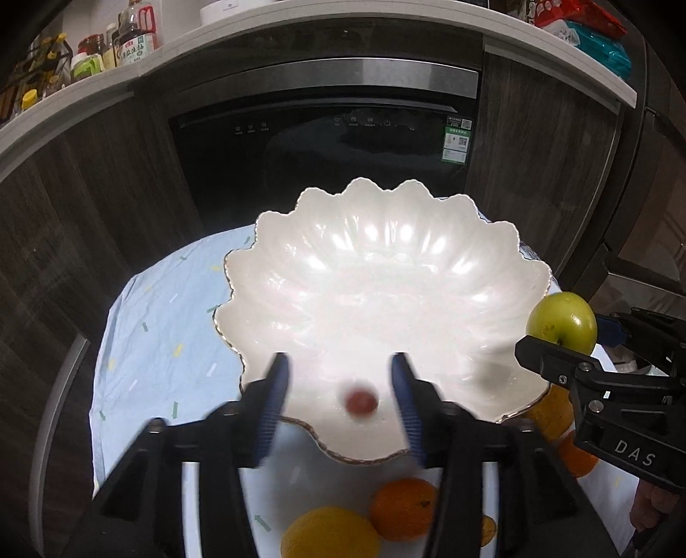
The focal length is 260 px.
- sensor-to-pixel column 464, row 363 distance: 20 centimetres.
- pixel column 235, row 421 range from camera: 7 centimetres.
- depth to pixel column 538, row 295: 19 centimetres.
